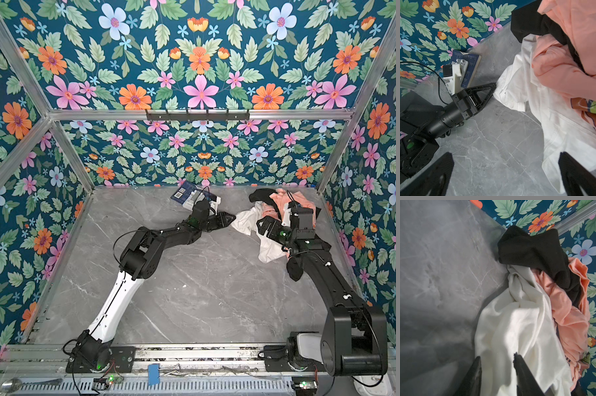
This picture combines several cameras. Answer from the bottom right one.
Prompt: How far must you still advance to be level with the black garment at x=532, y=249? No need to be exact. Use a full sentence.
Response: Projected onto the approach axis, the distance from the fingertips to the black garment at x=532, y=249 comes to 11 cm.

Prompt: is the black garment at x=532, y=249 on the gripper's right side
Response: Yep

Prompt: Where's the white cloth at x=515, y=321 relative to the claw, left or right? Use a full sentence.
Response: Aligning the TCP with the white cloth at x=515, y=321 requires a shift to the right.

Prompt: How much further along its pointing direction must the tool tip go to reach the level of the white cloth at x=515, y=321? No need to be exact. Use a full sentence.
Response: Along the gripper's pointing direction, the white cloth at x=515, y=321 lies ahead of the fingertips by 4 cm.

